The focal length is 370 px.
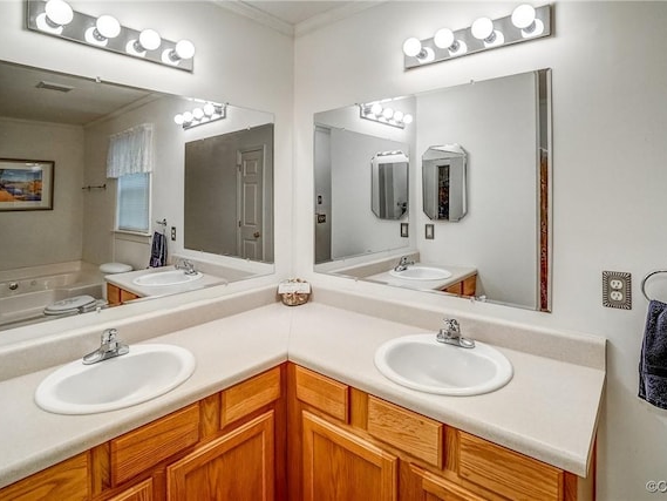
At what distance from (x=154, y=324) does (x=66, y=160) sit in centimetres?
72

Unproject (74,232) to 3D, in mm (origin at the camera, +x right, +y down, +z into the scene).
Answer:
(-1012, -69, 1469)

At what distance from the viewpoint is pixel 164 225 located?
68.8 inches

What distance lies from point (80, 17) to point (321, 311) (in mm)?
1579

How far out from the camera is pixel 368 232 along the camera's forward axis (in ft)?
6.36

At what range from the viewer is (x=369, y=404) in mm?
1242

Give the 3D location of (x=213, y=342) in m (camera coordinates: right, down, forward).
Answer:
(-0.50, 0.38, 1.55)

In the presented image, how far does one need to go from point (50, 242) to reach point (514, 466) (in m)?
1.71

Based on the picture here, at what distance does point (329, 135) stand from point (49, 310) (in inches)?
58.6

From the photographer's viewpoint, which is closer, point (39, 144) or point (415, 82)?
point (39, 144)

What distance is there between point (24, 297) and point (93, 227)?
0.34m

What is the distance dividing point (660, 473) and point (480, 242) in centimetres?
97

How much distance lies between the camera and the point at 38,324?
1.34 meters

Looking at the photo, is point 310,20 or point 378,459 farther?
point 310,20

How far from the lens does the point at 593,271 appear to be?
1264 millimetres

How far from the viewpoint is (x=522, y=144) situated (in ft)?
4.59

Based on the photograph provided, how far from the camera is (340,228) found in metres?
2.05

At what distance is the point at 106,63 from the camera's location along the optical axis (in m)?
1.46

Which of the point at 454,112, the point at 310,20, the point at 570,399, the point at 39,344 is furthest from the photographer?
the point at 310,20

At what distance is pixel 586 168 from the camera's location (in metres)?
1.26

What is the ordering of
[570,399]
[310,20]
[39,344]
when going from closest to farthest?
1. [570,399]
2. [39,344]
3. [310,20]

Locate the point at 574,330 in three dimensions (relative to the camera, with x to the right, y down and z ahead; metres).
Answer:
(0.88, 0.29, 1.30)

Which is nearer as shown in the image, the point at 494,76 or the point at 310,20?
the point at 494,76
